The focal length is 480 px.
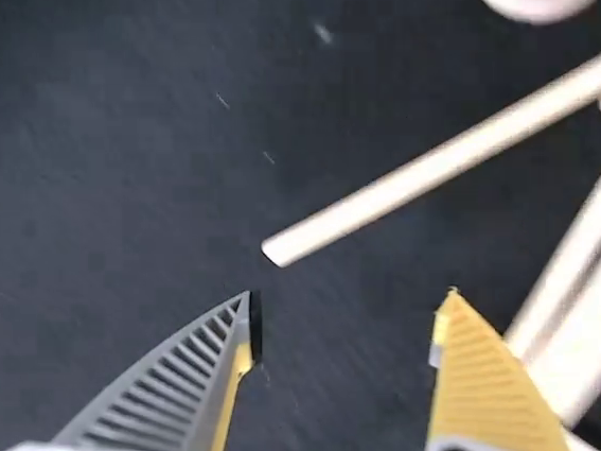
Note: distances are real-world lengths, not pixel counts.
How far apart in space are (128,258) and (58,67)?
64 mm

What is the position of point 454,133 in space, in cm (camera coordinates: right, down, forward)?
(4.2, -2.5, 13.3)

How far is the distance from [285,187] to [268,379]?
2.61 inches

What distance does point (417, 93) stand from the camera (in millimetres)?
132

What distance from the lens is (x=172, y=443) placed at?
77 mm

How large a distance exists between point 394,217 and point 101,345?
0.372 ft

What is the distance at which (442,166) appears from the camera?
13.5cm

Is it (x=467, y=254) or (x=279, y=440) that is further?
(x=279, y=440)

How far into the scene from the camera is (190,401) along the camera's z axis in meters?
0.086

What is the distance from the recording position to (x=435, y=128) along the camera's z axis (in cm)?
13.4

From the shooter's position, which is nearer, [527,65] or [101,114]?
[527,65]

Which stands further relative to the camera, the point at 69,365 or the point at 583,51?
the point at 69,365

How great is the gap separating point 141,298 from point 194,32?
0.288 ft

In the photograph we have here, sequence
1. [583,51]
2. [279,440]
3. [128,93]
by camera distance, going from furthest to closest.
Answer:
[279,440], [128,93], [583,51]

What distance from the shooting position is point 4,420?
7.47 inches

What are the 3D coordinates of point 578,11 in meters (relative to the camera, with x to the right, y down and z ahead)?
(0.069, -0.054, 0.124)

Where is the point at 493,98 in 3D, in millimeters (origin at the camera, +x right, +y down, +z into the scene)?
(50, -33, 129)

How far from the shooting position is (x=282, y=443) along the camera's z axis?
0.167m

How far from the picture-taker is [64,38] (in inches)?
5.74

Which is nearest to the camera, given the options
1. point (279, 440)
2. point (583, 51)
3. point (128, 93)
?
point (583, 51)

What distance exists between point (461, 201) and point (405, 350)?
49mm

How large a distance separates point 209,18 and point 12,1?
0.065m

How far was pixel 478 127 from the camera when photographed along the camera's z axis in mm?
132
